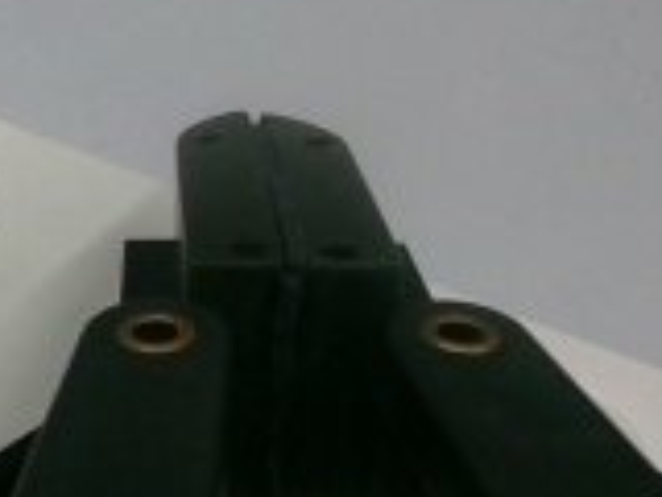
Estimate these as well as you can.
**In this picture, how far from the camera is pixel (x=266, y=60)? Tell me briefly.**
0.189 m, roughly.

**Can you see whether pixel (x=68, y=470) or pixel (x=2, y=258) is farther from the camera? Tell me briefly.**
Pixel (x=2, y=258) is further.

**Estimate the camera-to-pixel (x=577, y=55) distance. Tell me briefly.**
Approximately 0.210 m.

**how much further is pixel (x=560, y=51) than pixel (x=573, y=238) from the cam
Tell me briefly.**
It's 0.034 m deeper.

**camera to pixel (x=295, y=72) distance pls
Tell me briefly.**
That's 0.188 m.

